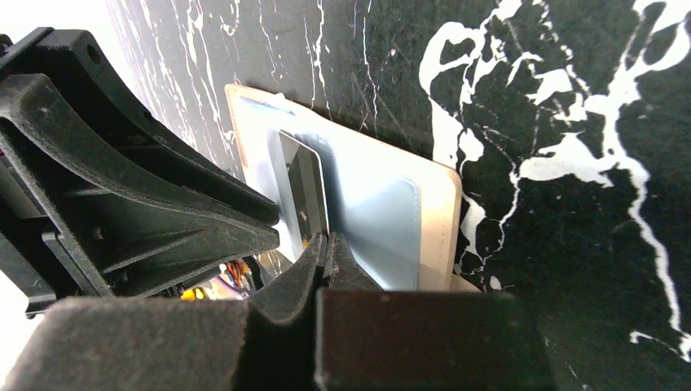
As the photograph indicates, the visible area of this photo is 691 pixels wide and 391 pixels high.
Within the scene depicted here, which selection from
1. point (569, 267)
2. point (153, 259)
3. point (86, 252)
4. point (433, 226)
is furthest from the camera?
point (153, 259)

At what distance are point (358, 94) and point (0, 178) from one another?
122mm

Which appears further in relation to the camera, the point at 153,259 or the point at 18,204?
the point at 153,259

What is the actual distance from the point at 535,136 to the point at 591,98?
14 millimetres

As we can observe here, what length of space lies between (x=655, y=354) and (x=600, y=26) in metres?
0.071

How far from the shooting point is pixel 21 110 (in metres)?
0.101

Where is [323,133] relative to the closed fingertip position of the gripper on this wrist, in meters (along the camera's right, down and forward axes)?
(-0.001, -0.044, -0.009)

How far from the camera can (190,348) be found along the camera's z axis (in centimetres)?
3.1

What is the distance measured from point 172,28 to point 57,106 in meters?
0.184

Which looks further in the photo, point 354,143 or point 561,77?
point 354,143

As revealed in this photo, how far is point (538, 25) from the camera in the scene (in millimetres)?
71

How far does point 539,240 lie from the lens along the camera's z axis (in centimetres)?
8.9

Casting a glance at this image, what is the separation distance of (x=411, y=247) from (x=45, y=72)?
150 millimetres

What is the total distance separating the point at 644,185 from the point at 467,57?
4.6cm

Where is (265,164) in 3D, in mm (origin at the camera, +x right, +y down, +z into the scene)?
(-44, -19, 194)

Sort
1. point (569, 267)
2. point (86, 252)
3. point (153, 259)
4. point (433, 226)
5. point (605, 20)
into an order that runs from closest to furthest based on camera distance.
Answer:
1. point (605, 20)
2. point (569, 267)
3. point (433, 226)
4. point (86, 252)
5. point (153, 259)

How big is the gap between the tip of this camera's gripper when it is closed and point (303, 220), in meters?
0.028

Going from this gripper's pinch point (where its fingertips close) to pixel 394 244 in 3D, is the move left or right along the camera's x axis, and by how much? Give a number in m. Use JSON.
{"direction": "right", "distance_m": 0.025}

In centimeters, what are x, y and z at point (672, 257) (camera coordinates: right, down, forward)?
(6.3, 1.1, 6.8)

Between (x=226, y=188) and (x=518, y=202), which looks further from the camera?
(x=226, y=188)

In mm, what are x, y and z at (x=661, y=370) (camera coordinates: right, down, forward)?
(70, 38, 78)

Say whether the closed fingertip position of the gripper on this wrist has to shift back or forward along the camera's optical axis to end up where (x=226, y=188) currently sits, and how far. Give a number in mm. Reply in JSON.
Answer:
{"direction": "forward", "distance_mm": 29}

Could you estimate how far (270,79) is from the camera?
17.0cm

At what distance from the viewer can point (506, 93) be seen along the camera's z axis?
8.1cm

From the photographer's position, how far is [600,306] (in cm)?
8.3

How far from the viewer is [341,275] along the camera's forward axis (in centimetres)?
9.4

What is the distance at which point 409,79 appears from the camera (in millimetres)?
103
